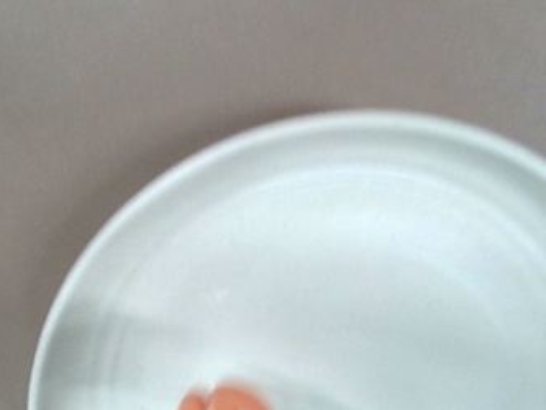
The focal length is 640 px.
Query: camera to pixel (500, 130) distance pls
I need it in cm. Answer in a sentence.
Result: From the viewpoint of this photo, pixel (500, 130) is 20.1 cm away.
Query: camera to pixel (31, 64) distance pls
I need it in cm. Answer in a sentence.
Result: The distance between the lens and pixel (31, 64) is 19.3 cm.
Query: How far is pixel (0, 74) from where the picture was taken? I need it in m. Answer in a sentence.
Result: Pixel (0, 74) lies at roughly 0.194 m from the camera.
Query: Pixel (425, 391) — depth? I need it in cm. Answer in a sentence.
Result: Measured from the camera, pixel (425, 391) is 21.0 cm away.
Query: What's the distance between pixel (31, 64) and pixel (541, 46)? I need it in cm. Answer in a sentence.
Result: Going straight from pixel (31, 64) to pixel (541, 46) covers 15.6 cm.
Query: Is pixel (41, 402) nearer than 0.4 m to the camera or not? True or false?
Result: True
